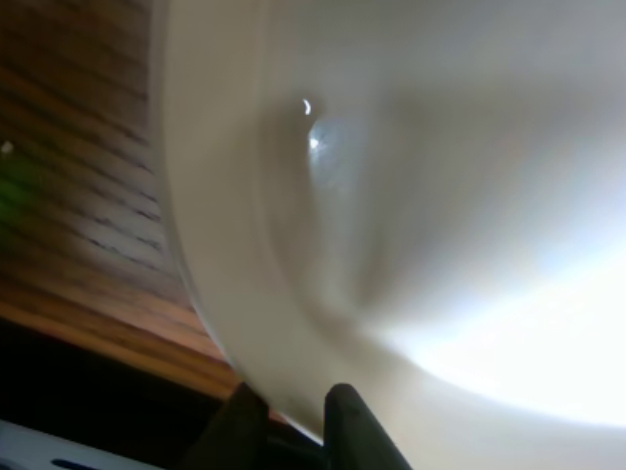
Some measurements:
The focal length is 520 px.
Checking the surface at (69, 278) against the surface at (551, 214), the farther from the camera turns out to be the surface at (69, 278).
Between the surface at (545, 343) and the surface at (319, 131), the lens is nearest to the surface at (319, 131).
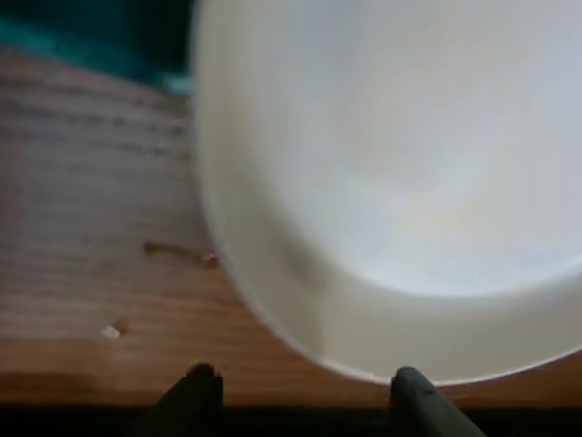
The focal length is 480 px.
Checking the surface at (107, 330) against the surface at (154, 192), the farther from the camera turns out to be the surface at (107, 330).
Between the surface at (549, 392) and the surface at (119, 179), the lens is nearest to the surface at (119, 179).
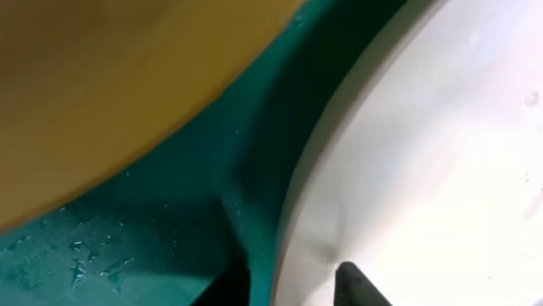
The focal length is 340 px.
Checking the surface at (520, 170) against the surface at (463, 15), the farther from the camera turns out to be the surface at (520, 170).
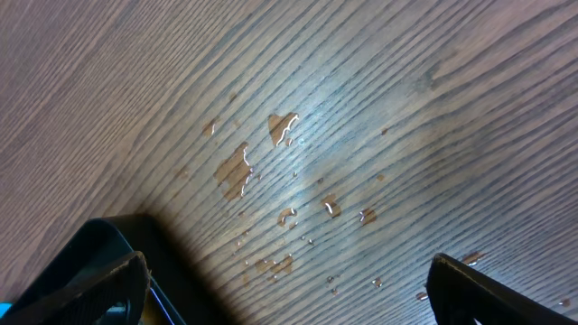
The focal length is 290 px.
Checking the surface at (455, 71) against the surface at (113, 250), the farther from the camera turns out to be the surface at (113, 250).
